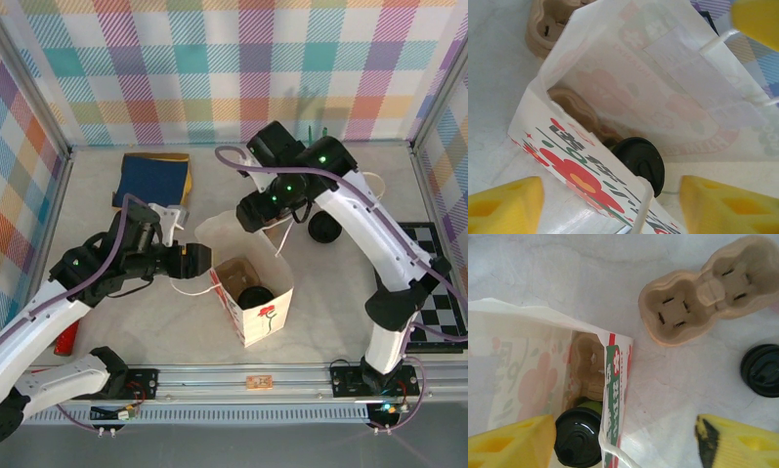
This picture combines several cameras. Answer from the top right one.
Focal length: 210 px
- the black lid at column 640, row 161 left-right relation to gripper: right
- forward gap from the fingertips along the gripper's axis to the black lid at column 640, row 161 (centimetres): 14.0
